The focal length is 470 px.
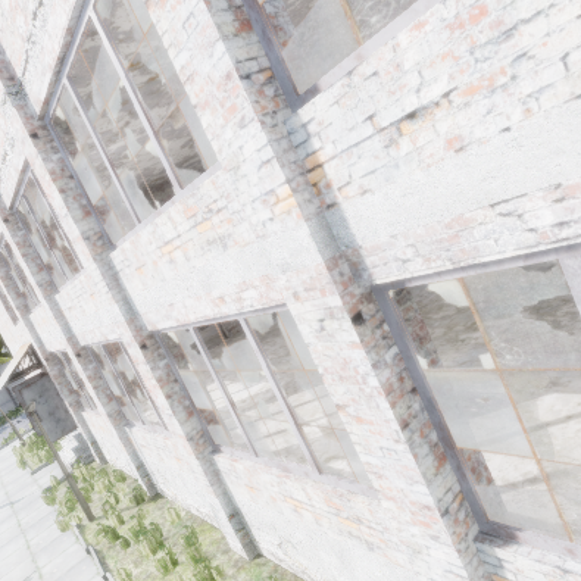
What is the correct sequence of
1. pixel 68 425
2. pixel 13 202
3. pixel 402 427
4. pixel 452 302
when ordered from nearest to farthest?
pixel 402 427, pixel 13 202, pixel 452 302, pixel 68 425

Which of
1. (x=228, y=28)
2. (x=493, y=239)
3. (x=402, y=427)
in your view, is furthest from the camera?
(x=402, y=427)

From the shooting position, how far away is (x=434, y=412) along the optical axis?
3.74 meters

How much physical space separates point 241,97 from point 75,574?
1018cm

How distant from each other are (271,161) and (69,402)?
45.1ft

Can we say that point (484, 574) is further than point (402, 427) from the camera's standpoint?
Yes

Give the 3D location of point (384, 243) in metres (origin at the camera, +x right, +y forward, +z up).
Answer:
(0.59, 3.21, 0.31)

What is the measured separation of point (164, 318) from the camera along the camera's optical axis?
6301 millimetres

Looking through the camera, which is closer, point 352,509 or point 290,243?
point 290,243

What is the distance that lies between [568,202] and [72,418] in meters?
16.6

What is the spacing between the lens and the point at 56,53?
5.19 metres

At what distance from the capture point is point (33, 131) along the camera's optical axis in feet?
21.2

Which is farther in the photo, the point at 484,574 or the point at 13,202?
the point at 13,202

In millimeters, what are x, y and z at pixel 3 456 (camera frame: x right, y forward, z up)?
(-14311, 21544, -8312)

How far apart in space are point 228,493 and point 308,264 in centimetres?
542

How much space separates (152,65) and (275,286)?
210 inches

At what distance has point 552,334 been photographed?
821cm

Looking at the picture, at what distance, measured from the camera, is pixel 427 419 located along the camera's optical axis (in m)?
3.79

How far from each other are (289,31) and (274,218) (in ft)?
4.47

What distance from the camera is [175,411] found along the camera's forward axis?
282 inches

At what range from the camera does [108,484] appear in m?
12.3

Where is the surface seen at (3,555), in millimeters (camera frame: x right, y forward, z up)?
(-7499, 11248, -6941)

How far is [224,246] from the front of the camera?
4515 millimetres
